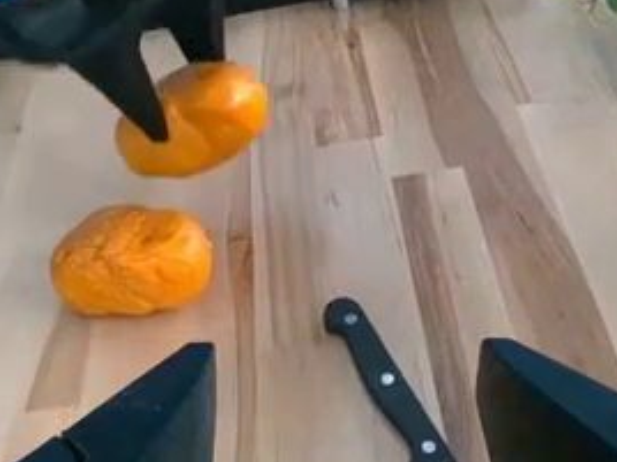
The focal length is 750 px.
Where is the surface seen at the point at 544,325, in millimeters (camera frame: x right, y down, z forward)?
(118, 47, 377)

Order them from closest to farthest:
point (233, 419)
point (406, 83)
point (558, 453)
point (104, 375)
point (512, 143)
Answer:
point (558, 453) → point (233, 419) → point (104, 375) → point (512, 143) → point (406, 83)

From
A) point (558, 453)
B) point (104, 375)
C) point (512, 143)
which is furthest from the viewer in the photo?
point (512, 143)

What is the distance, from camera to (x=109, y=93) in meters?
0.36

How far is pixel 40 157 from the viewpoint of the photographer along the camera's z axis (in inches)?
20.92

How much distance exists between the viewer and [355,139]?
0.49m

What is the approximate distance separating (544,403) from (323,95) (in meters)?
0.46

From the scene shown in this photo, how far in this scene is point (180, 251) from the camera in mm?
390

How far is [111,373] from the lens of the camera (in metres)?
0.40

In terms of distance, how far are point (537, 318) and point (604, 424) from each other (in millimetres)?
316

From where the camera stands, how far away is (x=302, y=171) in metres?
0.48

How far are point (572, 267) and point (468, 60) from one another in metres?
0.20

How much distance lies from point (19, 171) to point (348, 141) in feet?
0.77

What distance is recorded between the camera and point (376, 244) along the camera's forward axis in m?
0.43

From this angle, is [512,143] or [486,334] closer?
[486,334]

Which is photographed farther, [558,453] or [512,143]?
[512,143]

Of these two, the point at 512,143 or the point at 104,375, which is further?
the point at 512,143

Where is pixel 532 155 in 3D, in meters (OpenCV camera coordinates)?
(0.136, -0.046, 0.459)

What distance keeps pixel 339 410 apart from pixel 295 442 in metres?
0.03

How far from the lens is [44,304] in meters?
0.44

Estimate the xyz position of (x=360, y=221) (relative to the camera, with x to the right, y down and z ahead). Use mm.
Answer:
(30, -5, 443)

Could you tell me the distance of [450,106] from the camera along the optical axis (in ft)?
1.64

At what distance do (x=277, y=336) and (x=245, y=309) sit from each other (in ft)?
0.09
